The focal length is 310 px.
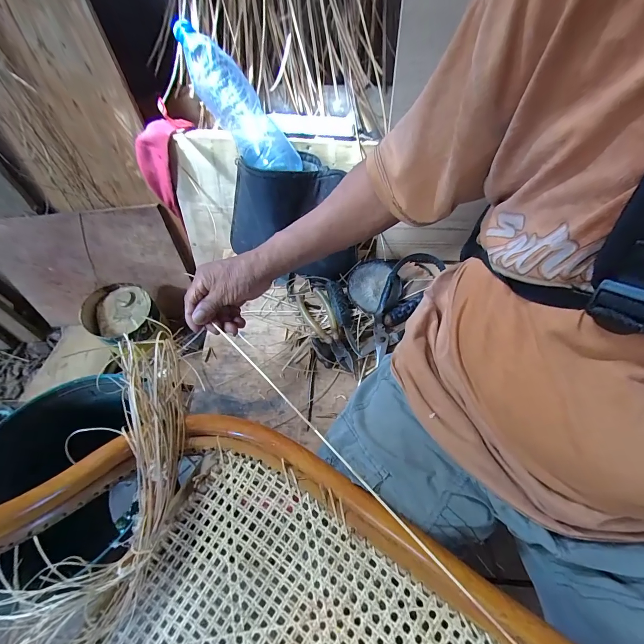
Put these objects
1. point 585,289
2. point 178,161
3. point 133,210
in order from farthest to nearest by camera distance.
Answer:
1. point 133,210
2. point 178,161
3. point 585,289

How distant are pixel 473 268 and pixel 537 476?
0.674ft

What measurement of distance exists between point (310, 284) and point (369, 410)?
27.2cm

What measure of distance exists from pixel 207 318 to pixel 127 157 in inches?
21.88

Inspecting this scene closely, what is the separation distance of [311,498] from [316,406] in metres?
0.142

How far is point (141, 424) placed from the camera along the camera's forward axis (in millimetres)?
352

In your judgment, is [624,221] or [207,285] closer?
[624,221]

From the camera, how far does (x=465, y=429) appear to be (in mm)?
319

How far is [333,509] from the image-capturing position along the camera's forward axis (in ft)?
1.136

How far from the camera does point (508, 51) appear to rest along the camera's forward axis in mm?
179

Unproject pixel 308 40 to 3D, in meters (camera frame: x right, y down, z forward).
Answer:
(-0.025, -0.537, 0.607)

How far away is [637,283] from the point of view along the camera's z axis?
0.171m

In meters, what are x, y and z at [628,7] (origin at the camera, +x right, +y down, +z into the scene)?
(0.133, -0.137, 0.138)

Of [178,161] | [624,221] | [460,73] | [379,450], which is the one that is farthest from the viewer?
[178,161]

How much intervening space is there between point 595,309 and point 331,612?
14.40 inches

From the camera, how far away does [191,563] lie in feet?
1.130

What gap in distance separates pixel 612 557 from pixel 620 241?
1.054 ft

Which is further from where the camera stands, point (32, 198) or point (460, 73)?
point (32, 198)

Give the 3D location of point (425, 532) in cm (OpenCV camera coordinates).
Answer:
(11.2, 22.8, 33.1)

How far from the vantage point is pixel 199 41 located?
47.5 centimetres

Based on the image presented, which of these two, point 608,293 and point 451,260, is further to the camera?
point 451,260

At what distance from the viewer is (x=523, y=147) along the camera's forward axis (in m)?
0.210

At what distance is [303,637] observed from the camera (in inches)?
12.21
